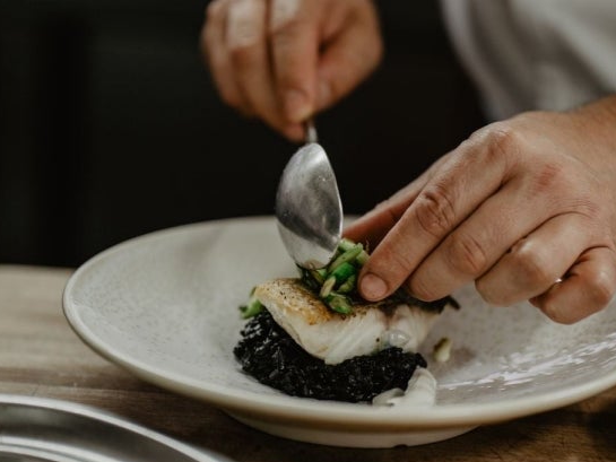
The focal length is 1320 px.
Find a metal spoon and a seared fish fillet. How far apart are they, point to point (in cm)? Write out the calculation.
Metal spoon: at (309, 206), depth ≈ 58.6 cm
Seared fish fillet: at (340, 327), depth ≈ 56.6 cm
Difference in the image plane ≈ 5.5 cm
Depth difference = 58.6 - 56.6 = 2.0 cm
Total distance = √(difference in the image plane² + depth difference²) = √(5.5² + 2.0²) = 5.9 cm
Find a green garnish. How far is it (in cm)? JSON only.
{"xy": [343, 284], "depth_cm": 58.1}
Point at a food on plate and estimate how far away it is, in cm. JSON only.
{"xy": [333, 334], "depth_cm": 56.5}
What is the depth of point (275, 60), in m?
0.737
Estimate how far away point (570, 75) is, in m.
0.814
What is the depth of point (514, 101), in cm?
88.3
